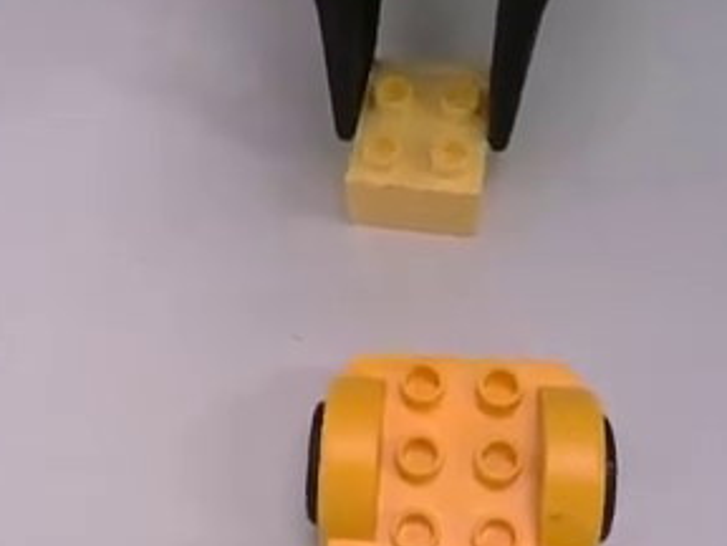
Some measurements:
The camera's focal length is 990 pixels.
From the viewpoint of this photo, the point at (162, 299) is 9.7 inches away.
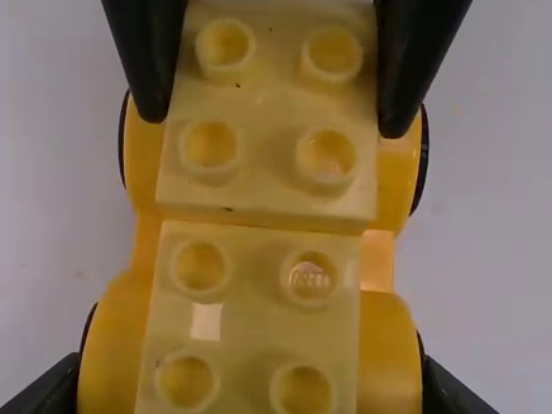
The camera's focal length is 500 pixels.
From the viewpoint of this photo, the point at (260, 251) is 2.9 inches away.
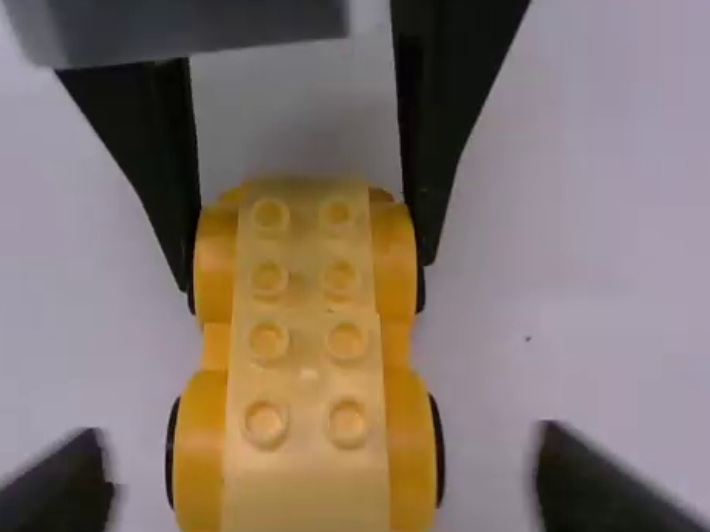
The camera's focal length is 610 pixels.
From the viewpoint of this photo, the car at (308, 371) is 4.9 inches away.
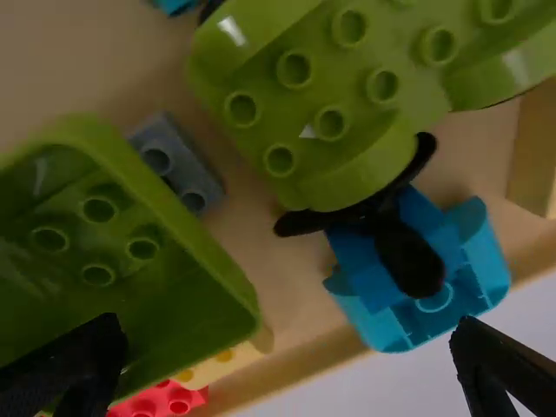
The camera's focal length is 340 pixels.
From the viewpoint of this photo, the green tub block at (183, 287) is 4.1 inches away.
